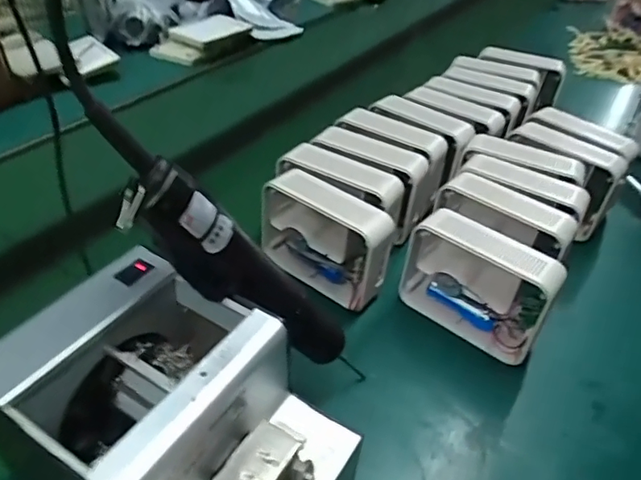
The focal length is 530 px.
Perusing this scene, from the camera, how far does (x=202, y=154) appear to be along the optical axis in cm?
81.5

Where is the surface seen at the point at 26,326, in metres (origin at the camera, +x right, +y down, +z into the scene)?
(-0.157, 0.046, 0.284)

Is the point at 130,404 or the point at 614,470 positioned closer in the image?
the point at 130,404

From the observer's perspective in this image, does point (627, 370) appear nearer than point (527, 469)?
No

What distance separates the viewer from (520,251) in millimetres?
436

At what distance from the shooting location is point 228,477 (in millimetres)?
273

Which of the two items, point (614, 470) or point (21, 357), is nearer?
point (21, 357)

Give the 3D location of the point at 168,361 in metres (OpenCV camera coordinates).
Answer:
(-0.101, 0.081, 0.354)

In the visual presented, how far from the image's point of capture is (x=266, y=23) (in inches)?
43.38

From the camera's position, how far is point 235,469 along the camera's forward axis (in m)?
0.276

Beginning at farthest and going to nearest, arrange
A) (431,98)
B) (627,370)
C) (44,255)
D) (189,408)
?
1. (431,98)
2. (44,255)
3. (627,370)
4. (189,408)

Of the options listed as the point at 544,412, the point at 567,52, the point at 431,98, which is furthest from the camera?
the point at 567,52

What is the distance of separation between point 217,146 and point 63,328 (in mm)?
576

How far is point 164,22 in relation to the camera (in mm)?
983

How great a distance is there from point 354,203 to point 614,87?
32.92 inches

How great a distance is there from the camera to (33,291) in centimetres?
58.2

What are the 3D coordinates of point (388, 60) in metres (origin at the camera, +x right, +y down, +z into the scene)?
(0.127, -0.336, 0.992)

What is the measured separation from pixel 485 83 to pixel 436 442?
472 millimetres

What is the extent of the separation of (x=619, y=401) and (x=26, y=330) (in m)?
0.451

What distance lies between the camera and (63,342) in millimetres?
287

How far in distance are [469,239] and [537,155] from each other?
174mm

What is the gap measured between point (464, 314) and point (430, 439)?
0.126m

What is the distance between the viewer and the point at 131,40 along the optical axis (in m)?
0.976
